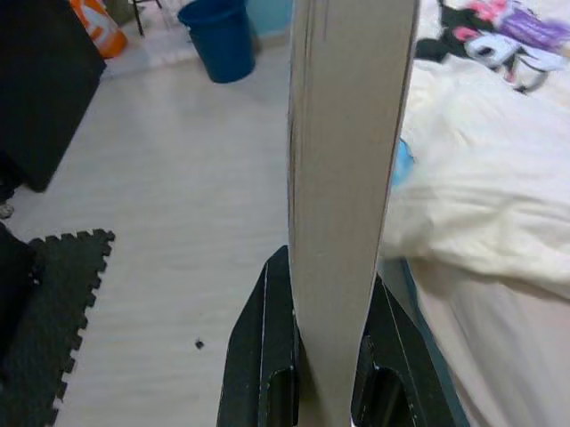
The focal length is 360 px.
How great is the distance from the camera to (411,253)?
447 millimetres

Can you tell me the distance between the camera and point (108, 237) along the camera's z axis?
1.097m

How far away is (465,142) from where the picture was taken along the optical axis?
42.8 cm

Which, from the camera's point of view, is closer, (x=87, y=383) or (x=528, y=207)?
(x=528, y=207)

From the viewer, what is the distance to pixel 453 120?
1.484 feet

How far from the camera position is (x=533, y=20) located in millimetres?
528

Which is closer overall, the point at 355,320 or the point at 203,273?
the point at 355,320

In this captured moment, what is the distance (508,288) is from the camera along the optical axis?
0.364 metres

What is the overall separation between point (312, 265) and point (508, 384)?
37.8 centimetres

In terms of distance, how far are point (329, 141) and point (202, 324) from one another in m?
0.882

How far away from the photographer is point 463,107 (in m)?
0.459

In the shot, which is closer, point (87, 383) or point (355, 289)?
point (355, 289)

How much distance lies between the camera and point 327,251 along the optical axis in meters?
0.061

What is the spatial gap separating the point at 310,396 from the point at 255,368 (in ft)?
0.060

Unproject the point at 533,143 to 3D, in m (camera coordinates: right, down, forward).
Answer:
(0.271, -0.076, 0.403)

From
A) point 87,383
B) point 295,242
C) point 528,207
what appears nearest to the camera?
point 295,242

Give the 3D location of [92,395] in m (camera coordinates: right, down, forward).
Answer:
(-0.437, 0.410, 0.810)

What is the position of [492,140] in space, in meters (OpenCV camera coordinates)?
(0.236, -0.082, 0.418)

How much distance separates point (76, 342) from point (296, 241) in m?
1.030

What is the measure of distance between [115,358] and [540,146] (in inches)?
36.11

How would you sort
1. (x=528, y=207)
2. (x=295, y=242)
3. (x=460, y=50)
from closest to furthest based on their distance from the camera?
1. (x=295, y=242)
2. (x=528, y=207)
3. (x=460, y=50)

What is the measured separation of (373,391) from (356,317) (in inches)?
0.59

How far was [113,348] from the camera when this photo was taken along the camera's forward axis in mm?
864
